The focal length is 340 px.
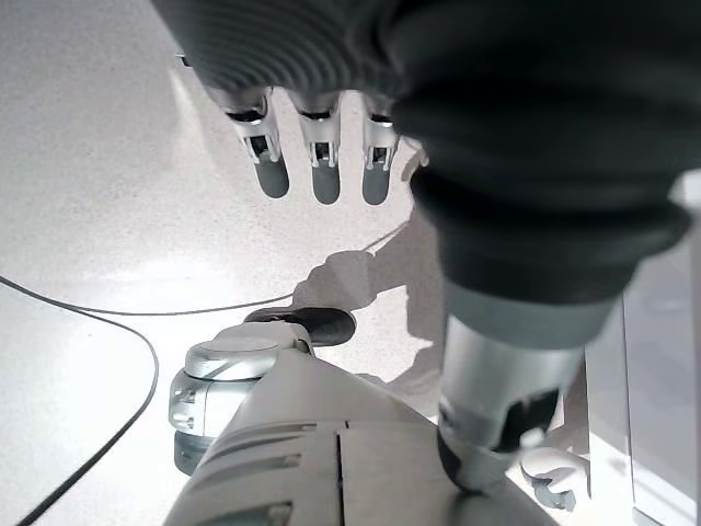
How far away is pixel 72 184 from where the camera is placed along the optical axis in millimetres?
593

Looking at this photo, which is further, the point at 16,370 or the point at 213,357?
the point at 16,370

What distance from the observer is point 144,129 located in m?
0.62

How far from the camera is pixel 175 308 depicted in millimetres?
609

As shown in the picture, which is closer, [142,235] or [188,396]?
[188,396]

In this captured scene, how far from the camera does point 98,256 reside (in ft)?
1.94

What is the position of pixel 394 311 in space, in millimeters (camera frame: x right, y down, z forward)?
(101, 50, 690)

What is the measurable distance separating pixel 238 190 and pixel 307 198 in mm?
133

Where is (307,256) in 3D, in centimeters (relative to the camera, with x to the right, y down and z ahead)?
(-7.8, -6.1, 66.6)

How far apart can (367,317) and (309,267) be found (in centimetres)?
15.5

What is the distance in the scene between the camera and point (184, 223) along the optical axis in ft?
2.05

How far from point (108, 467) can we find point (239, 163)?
58.6cm

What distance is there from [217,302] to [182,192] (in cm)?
21.5

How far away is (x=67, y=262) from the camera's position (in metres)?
0.58

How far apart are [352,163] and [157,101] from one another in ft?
1.24

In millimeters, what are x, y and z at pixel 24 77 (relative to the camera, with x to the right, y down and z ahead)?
(-565, -367, 594)

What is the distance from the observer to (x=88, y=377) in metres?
0.58

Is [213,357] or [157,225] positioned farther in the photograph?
[157,225]

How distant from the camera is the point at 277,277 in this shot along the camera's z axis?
65.2cm

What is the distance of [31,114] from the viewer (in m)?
0.59

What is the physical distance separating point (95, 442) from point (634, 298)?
886 mm
